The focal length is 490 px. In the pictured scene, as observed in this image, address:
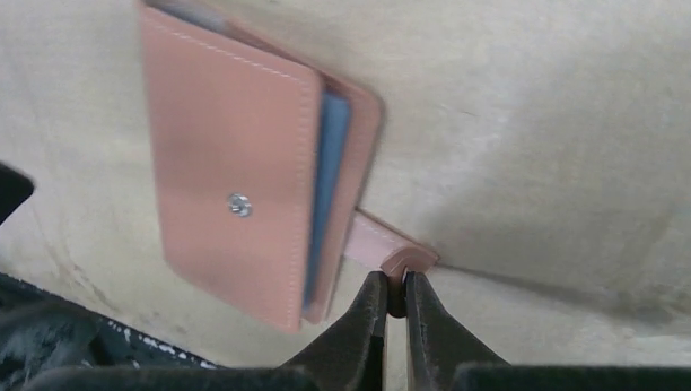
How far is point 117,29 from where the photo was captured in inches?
7.62

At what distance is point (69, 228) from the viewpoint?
0.302 m

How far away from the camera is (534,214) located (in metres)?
0.129

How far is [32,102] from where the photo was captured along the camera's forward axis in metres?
0.255

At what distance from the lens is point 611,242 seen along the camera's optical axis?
12.0 cm

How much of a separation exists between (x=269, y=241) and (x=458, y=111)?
76 millimetres

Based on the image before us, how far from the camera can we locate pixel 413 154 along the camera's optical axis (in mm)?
143

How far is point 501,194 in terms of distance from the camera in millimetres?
132

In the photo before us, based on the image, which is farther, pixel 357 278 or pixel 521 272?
pixel 357 278

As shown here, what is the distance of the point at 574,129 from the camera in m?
0.114

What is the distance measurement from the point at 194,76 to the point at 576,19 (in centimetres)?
10.3

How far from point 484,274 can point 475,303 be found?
13mm

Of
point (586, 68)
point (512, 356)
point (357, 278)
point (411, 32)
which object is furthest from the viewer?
point (357, 278)

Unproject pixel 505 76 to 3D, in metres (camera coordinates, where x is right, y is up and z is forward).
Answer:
(0.039, 0.029, 0.118)

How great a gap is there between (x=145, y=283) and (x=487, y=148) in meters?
0.221

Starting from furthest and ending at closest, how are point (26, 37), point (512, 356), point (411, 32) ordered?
point (26, 37) → point (512, 356) → point (411, 32)

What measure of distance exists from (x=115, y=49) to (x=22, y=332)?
126 millimetres

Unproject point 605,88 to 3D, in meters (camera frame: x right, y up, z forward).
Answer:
(0.059, 0.024, 0.106)

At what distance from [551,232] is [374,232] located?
0.059m

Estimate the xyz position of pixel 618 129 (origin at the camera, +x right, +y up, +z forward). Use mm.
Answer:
(63, 15, 108)

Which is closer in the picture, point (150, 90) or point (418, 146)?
point (418, 146)

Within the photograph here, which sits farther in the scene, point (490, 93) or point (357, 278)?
point (357, 278)

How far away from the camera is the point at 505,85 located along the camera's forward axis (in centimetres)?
11.9
